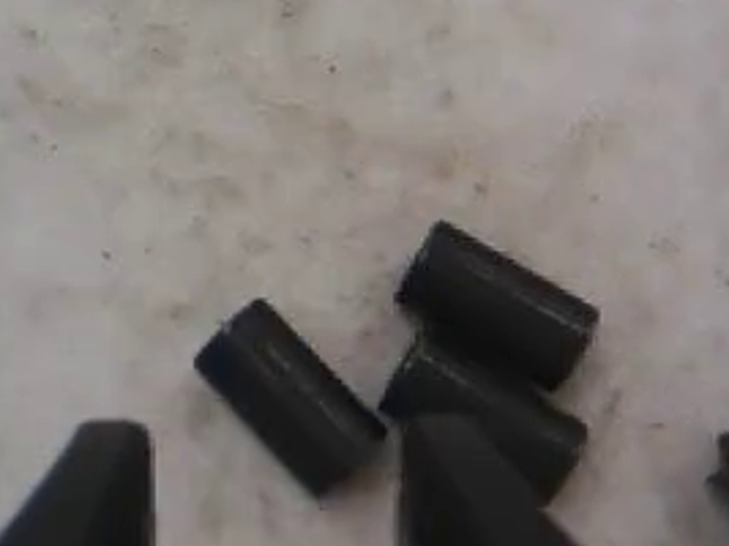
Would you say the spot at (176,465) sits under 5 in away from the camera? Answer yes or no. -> No
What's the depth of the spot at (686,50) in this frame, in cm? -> 27.3 cm
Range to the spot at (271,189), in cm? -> 25.9 cm
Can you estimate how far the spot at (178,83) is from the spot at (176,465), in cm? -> 7.4 cm
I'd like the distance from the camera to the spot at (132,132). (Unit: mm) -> 259 mm
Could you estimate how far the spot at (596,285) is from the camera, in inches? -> 10.3 in
